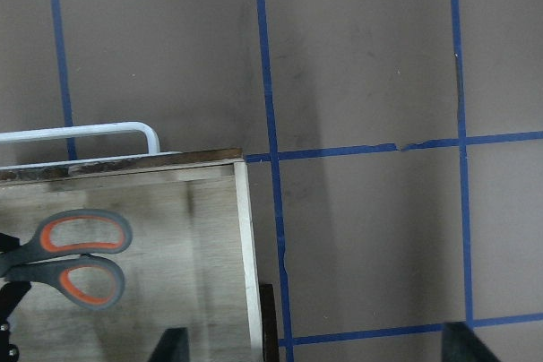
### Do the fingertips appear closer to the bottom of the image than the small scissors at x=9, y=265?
Yes.

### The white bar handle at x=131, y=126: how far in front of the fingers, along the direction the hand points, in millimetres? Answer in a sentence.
To be level with the white bar handle at x=131, y=126, the gripper must still advance 217 mm.

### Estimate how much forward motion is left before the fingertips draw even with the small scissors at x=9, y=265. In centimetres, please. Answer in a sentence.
Depth-wise, along the approach, the small scissors at x=9, y=265 lies in front of the fingers by 17.5 cm.

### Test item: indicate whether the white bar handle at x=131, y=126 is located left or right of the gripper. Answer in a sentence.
Relative to the end effector, the white bar handle at x=131, y=126 falls on the left.

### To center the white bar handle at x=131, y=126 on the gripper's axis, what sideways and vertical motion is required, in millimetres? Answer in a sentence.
The alignment correction needed for the white bar handle at x=131, y=126 in the gripper's frame is 147 mm left and 85 mm up.

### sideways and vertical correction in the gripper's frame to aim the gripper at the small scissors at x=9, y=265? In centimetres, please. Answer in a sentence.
Aligning the claw with the small scissors at x=9, y=265 in the end effector's frame takes 23.7 cm left and 2.9 cm down.

